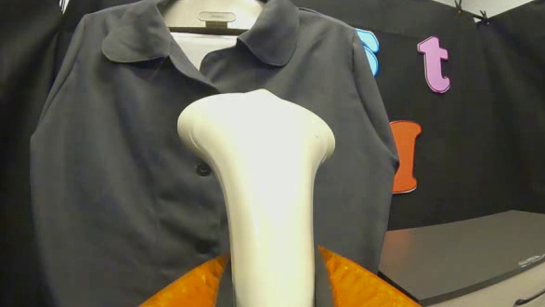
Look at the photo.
What's the distance from my viewpoint to the garment steamer @ x=267, y=218?

12.2 centimeters

What's the distance from my viewpoint to the grey cabinet @ x=499, y=264?

32.5 centimeters

What's the distance from my viewpoint to the spot at pixel x=53, y=234?

25.1 centimeters

What's the distance from my viewpoint to the spot at pixel x=112, y=218?

28.7 centimeters

What's the distance from my viewpoint to the dark grey collared shirt @ x=119, y=171?

29.6 centimeters

What's the distance from my viewpoint to the spot at pixel x=267, y=281?

10.6 centimeters

Is the spot at pixel x=59, y=185 more remote from the camera than the spot at pixel x=278, y=6?

no

Determine whether the spot at pixel x=164, y=155 is positioned at a distance of less than 21 centimeters from the camera.

no

